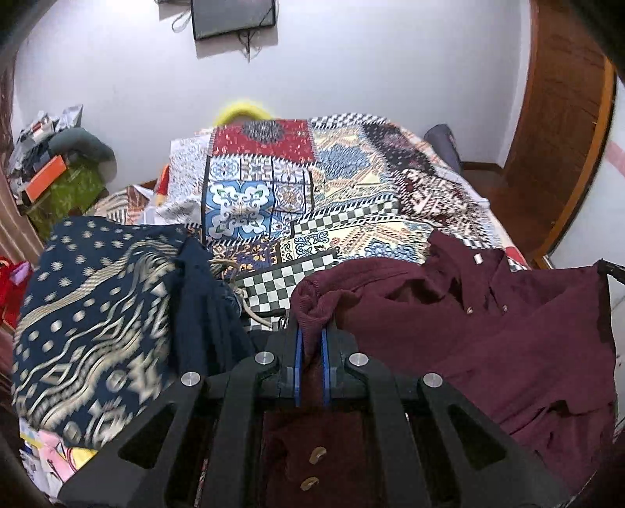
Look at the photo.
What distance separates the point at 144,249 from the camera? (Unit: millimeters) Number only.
172

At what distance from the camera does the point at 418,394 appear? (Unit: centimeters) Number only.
6.0

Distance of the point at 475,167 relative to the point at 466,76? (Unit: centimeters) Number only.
81.3

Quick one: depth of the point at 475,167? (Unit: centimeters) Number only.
160.9

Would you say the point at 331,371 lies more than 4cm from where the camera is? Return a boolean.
True

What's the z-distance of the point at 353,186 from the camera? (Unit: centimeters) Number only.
46.2

